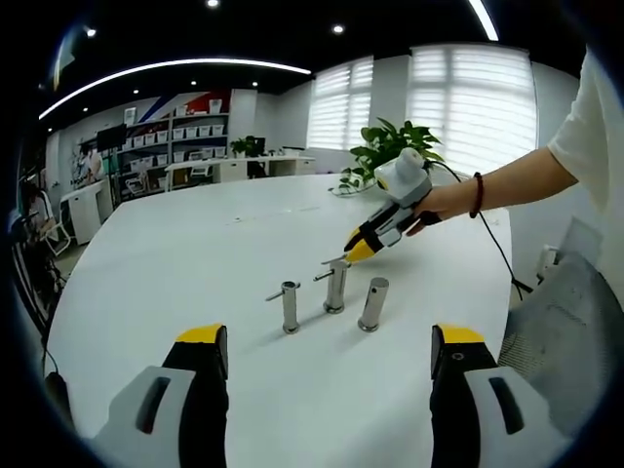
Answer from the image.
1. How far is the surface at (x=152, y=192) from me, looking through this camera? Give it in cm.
About 359.4 centimeters.
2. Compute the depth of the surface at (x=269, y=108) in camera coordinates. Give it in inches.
About 189.6 inches from the camera.
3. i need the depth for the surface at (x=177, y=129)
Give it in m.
Estimated at 3.523 meters.
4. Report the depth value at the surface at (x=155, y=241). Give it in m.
The depth is 0.350 meters.
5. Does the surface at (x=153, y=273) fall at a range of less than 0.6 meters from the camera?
Yes.
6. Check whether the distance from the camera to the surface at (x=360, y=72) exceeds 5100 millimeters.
No.
